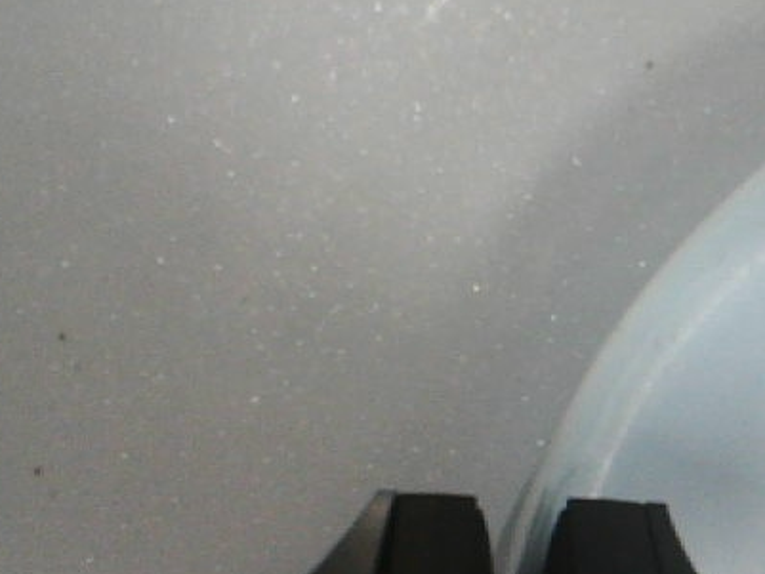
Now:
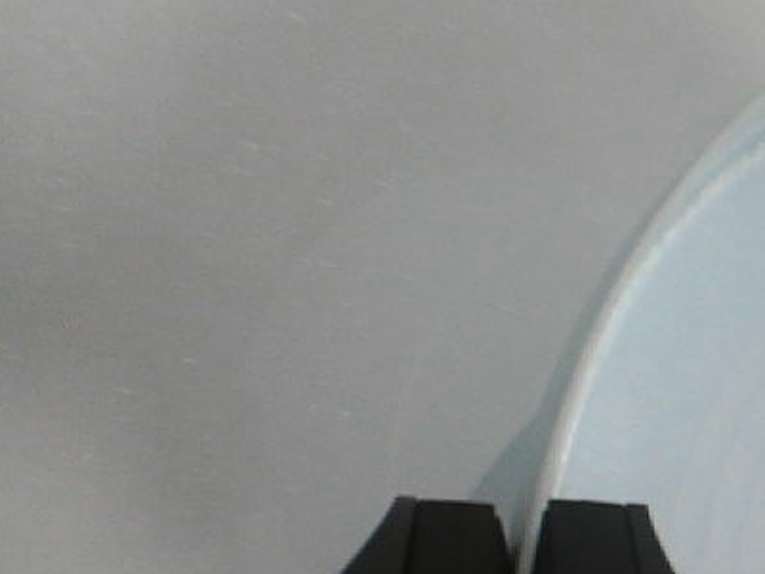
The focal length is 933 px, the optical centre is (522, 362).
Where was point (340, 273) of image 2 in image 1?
out of view
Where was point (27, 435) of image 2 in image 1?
out of view
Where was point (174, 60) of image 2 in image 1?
out of view
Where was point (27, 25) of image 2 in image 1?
out of view
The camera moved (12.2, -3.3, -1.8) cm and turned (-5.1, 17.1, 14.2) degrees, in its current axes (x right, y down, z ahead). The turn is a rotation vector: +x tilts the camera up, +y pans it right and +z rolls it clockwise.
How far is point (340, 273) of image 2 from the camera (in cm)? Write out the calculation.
Same point in image 1: out of view, so can't triangulate
Depth by eye ≈ 19.2 cm
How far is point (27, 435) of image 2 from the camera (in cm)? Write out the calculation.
Same point in image 1: out of view, so can't triangulate
Depth by eye ≈ 16.9 cm
